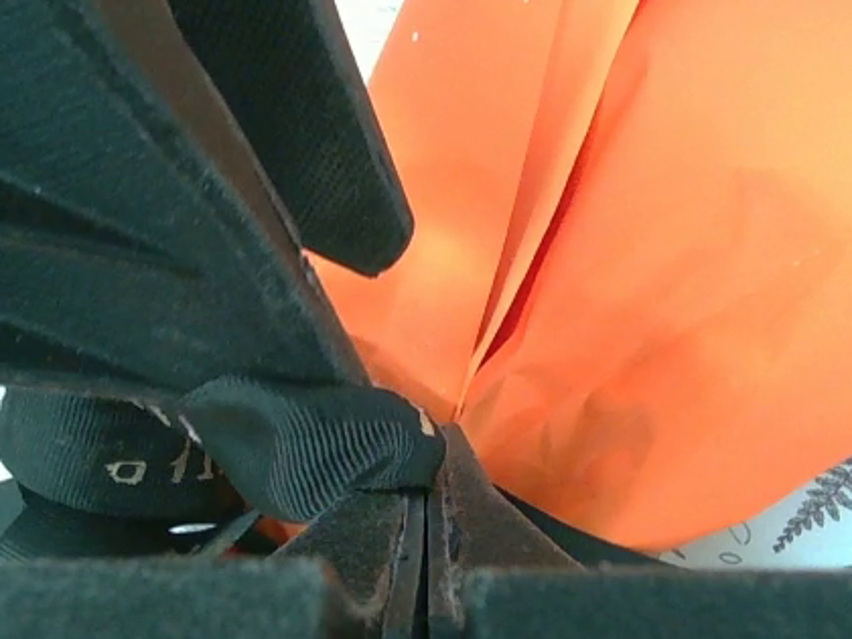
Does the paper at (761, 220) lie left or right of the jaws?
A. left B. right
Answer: B
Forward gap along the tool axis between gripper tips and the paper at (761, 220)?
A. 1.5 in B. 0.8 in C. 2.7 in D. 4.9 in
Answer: A
